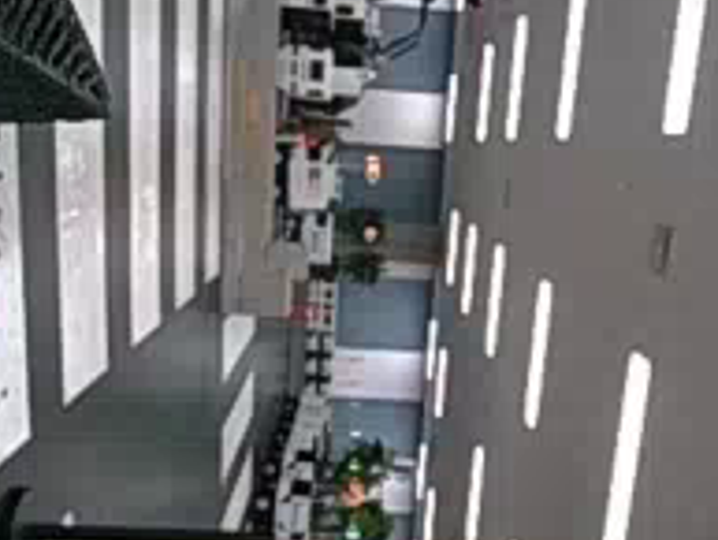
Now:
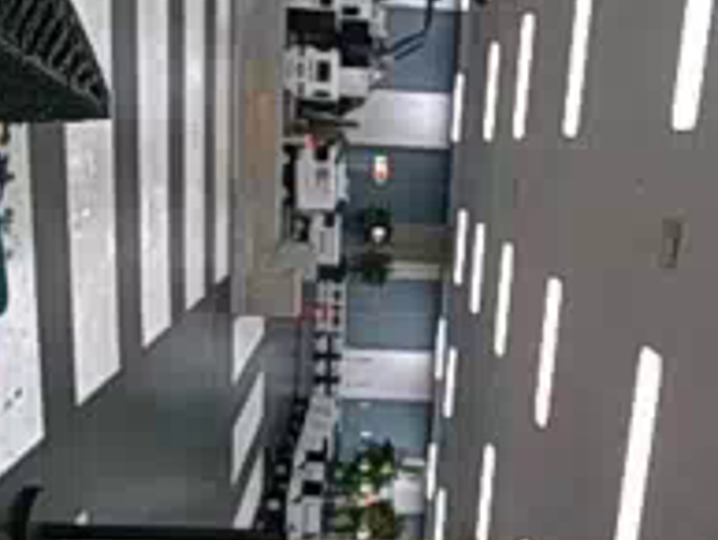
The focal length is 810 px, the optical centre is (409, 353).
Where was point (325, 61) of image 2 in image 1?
[319, 60]
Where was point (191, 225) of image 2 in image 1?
[181, 224]
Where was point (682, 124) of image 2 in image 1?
[674, 129]
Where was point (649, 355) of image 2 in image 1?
[638, 359]
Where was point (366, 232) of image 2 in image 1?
[358, 232]
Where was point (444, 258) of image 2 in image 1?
[436, 258]
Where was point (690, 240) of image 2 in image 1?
[680, 245]
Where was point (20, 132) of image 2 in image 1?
[10, 131]
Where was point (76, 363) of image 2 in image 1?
[63, 362]
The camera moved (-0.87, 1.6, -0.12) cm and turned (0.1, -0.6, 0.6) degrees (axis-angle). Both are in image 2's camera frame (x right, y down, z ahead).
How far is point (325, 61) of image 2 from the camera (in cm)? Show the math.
In image 1: (319, 60)
Lens distortion: small
With the camera's turn undone = (319, 60) rotated by (-0.1, 0.6, -0.6) degrees = (325, 63)
Parallax in y = 63 - 61 = 2 px, too small to triangulate
Estimated depth ≈ 872.6 cm
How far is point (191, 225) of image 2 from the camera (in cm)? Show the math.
In image 1: (181, 224)
Lens distortion: small
With the camera's turn undone = (181, 224) rotated by (-0.1, 0.6, -0.6) degrees = (189, 228)
Parallax in y = 228 - 225 = 3 px, too small to triangulate
Estimated depth ≈ 508.4 cm
